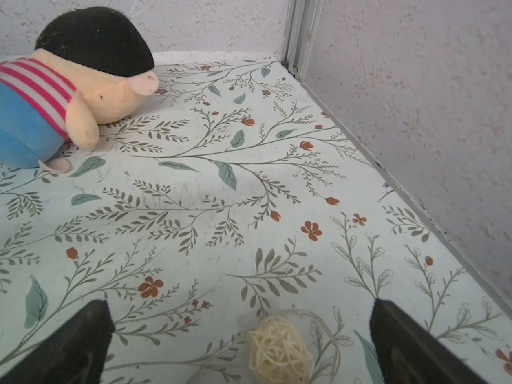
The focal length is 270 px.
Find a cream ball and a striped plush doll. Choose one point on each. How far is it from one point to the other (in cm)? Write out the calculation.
Cream ball: at (279, 352), depth ≈ 13.7 cm
Striped plush doll: at (52, 91), depth ≈ 22.9 cm
Difference in the image plane ≈ 22.9 cm
Depth difference = 22.9 − 13.7 = 9.2 cm
Total distance = √(difference in the image plane² + depth difference²) = √(22.9² + 9.2²) = 24.7 cm
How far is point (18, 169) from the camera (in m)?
0.248
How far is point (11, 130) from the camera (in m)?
0.211
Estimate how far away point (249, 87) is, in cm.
39.2
